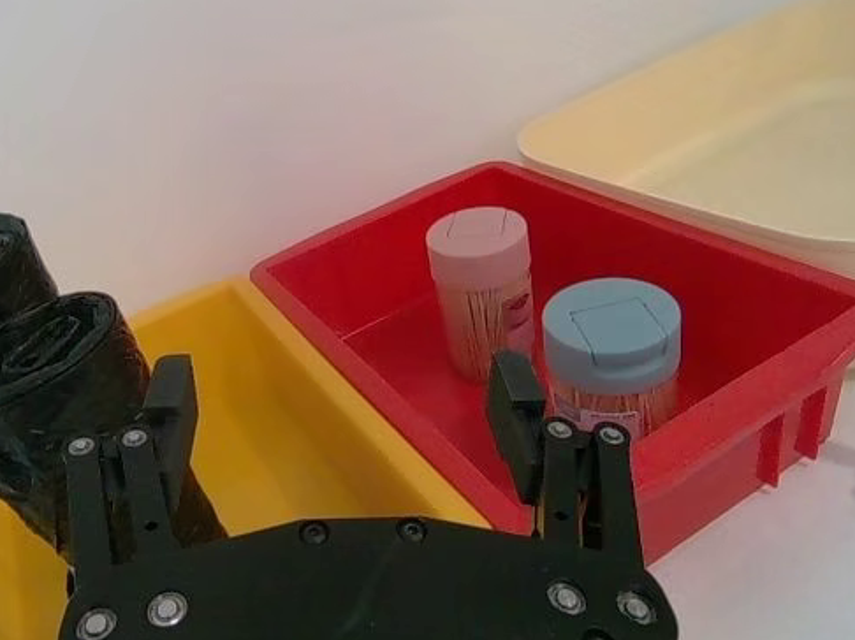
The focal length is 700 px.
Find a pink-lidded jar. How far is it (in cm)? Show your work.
Pixel: (484, 301)
Opposite edges: (439, 301), (530, 288)
Span in the image = sqrt((530 - 439)**2 + (301 - 288)**2) = 92 px
Real span ~ 4.8 cm
Depth = focal length * real span / span in the image = 700 * 4.8 / 92 = 36.5 cm
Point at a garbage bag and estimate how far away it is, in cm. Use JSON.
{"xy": [44, 371], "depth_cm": 17.0}
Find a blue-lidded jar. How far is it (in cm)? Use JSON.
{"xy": [614, 349], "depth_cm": 25.7}
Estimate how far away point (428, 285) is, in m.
0.480
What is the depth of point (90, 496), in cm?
14.2
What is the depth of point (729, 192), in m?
0.533
